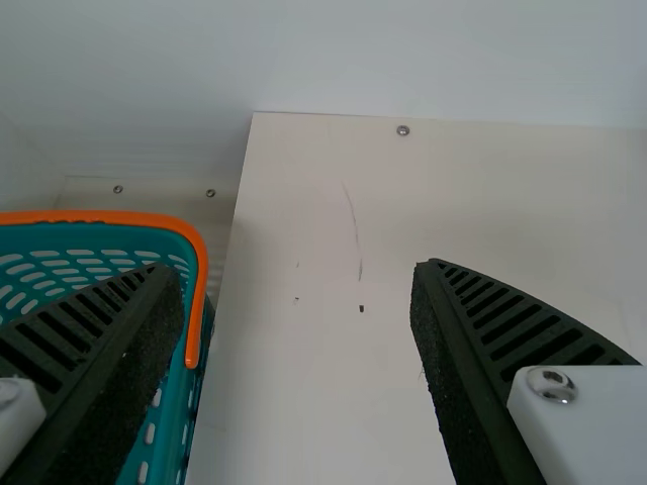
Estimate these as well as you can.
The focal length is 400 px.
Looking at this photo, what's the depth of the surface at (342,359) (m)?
Roughly 0.330 m.

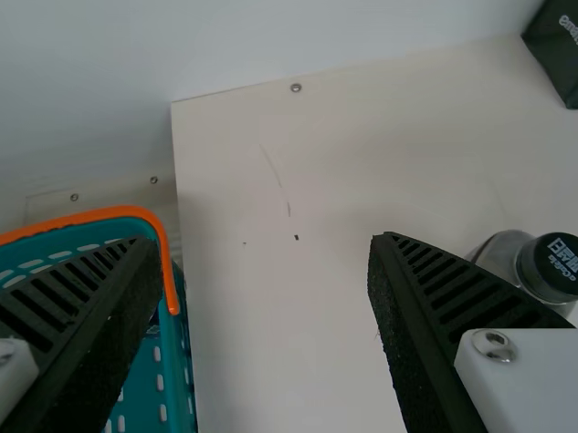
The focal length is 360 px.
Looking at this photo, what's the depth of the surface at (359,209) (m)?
Roughly 0.402 m.

